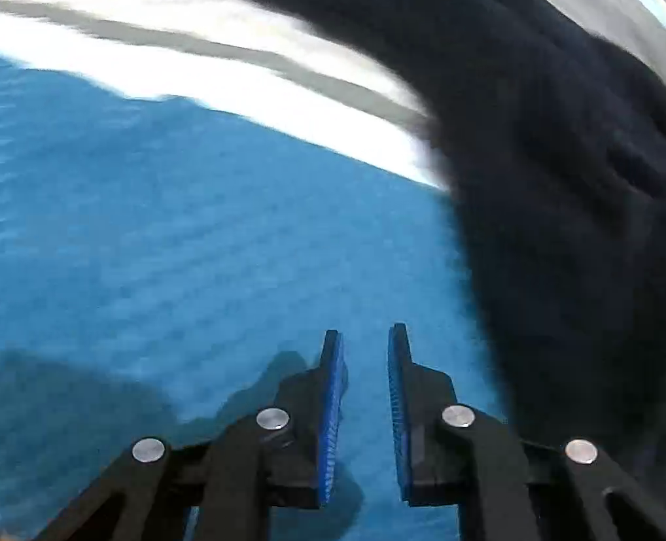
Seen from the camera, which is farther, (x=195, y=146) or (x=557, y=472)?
(x=195, y=146)

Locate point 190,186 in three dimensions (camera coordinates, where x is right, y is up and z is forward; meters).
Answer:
(-0.063, 0.036, 0.166)

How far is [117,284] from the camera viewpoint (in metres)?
0.14

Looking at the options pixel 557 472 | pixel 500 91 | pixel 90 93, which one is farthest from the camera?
pixel 500 91

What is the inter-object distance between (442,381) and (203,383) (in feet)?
0.27

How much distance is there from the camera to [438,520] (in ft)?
0.46

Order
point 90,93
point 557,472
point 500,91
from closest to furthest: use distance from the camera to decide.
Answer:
point 557,472 < point 90,93 < point 500,91

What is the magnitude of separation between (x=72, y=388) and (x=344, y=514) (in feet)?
0.36

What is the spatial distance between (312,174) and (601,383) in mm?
178

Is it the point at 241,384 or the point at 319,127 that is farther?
the point at 319,127

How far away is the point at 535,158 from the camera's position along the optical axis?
0.713 feet

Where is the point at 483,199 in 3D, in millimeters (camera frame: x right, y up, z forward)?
(83, 38, 208)

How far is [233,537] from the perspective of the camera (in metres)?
0.05

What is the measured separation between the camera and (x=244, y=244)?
16.1 centimetres

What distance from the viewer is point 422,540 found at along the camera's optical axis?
13.6 cm

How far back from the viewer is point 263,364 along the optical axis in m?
0.14

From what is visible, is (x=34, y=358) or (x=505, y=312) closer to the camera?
(x=34, y=358)

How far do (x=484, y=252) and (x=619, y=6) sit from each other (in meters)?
0.68

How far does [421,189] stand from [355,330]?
92mm

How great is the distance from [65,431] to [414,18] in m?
0.30

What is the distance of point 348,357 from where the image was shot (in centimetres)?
15.7

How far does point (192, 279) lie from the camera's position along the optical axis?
5.82 inches

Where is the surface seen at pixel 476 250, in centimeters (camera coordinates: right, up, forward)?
(7.5, 1.0, 20.0)
